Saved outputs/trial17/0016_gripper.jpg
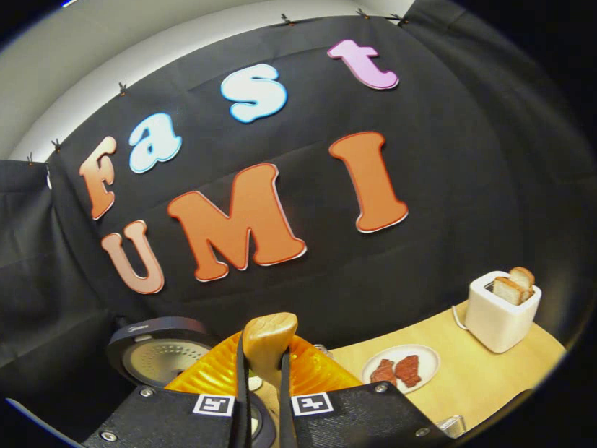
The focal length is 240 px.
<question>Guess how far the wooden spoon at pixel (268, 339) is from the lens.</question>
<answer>102 millimetres</answer>
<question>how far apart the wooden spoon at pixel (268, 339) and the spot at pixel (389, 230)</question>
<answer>608 millimetres</answer>
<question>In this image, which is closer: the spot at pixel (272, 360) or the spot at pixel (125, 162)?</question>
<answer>The spot at pixel (272, 360)</answer>
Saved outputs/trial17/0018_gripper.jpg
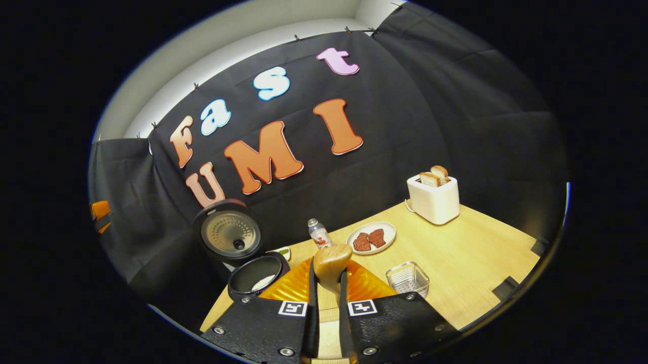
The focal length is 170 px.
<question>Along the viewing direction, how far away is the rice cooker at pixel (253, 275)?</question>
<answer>451 millimetres</answer>
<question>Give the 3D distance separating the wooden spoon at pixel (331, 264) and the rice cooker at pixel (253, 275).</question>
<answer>529 millimetres</answer>
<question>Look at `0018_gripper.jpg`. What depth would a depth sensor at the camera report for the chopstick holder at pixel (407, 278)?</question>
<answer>297 millimetres</answer>
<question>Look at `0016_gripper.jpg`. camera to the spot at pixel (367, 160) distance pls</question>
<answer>620 millimetres</answer>
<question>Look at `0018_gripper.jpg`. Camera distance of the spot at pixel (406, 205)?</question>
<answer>727 millimetres</answer>
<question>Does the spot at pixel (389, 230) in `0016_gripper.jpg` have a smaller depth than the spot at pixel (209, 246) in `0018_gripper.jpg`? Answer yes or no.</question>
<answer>No</answer>
